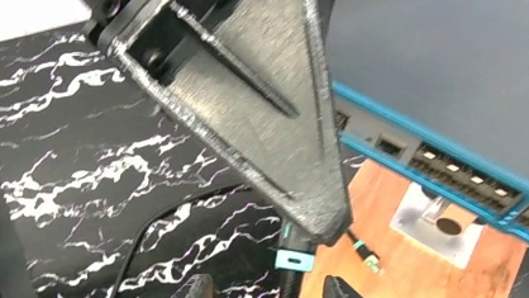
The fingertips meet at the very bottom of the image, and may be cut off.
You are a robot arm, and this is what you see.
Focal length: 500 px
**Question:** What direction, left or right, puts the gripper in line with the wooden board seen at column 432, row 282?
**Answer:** That's right.

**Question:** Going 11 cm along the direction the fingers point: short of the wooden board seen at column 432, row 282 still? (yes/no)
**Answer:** Yes.

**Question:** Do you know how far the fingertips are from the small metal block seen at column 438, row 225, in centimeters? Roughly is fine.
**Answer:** Something like 42 cm.

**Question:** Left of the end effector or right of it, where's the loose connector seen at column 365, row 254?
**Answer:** Going by the photo, right.

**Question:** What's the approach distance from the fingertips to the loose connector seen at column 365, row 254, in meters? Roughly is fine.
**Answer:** 0.25 m in the pointing direction.

